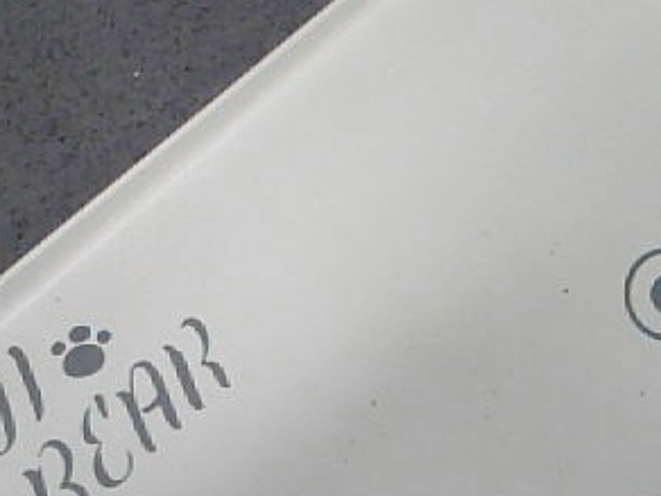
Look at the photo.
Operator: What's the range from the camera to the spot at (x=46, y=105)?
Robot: It's 461 millimeters away.
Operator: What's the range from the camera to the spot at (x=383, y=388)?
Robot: It's 387 millimeters away.
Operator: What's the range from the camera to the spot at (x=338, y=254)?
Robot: It's 409 millimeters away.
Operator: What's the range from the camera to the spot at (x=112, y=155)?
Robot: It's 446 millimeters away.
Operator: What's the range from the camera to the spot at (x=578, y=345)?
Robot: It's 381 millimeters away.
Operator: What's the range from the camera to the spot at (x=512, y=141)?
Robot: It's 415 millimeters away.
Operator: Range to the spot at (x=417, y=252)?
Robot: Its depth is about 404 millimeters.
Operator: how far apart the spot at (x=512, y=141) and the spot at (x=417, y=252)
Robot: Approximately 56 millimeters.
